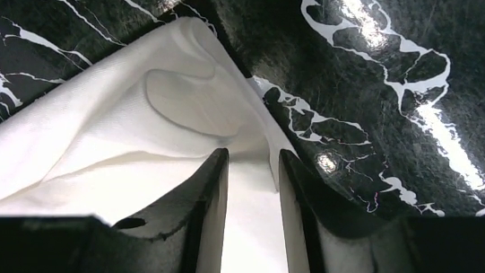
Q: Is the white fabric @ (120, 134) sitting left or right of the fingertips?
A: left
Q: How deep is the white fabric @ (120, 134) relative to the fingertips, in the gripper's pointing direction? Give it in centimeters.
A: 1.3
